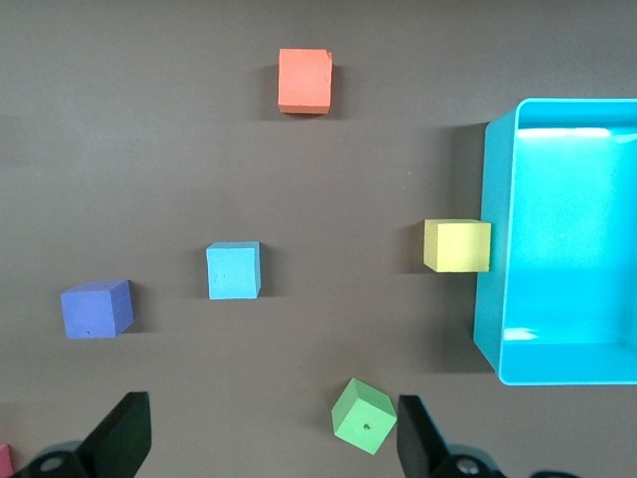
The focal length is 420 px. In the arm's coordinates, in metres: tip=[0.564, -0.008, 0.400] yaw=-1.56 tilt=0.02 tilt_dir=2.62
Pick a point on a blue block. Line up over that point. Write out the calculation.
Blue block: at (98, 311)
Spot straight below the gripper: (296, 256)
Error right in the image ≈ -0.245 m
Error up in the image ≈ -0.058 m
Image right, in the arm's axes = (cos(yaw), sin(yaw)) = (cos(-1.56), sin(-1.56)) = (0.011, -1.000)
Image up, in the arm's axes = (-sin(yaw), cos(yaw)) = (1.000, 0.011)
Move = error right × image right + error up × image up = -0.245 × (0.011, -1.000) + (-0.058) × (1.000, 0.011) = (-0.061, 0.244) m
Goal = tip + move = (0.564, -0.008) + (-0.061, 0.244) = (0.503, 0.236) m
Length of the move = √((-0.061)² + 0.244²) = 0.252 m
Lined up before the move (within 0.02 m)? 0.252 ≥ 0.02, so no
